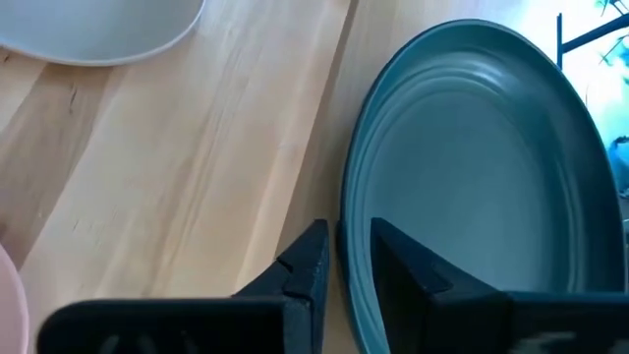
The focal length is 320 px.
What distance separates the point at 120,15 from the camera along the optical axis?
0.824 ft

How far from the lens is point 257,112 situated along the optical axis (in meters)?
0.293

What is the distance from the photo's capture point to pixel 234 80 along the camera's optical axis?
288 millimetres

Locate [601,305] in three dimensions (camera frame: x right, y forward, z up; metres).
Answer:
(0.032, 0.036, -0.014)

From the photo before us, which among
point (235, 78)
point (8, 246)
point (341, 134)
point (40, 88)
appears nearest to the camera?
point (341, 134)

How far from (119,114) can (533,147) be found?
291 mm

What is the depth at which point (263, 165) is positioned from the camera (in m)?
0.286

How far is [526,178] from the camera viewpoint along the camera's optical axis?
20.3 centimetres

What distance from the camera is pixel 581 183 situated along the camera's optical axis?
8.07 inches

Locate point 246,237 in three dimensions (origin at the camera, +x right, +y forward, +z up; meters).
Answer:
(-0.062, 0.267, -0.050)

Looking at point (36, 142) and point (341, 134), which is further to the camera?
point (36, 142)

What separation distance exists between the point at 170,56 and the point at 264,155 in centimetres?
11.3

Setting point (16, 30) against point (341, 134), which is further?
point (16, 30)

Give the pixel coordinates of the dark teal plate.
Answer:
(482, 187)

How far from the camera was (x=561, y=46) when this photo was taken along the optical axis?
2594 millimetres

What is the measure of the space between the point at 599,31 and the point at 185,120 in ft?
11.418

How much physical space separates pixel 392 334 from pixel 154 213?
0.693 ft

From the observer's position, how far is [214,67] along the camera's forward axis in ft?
0.922
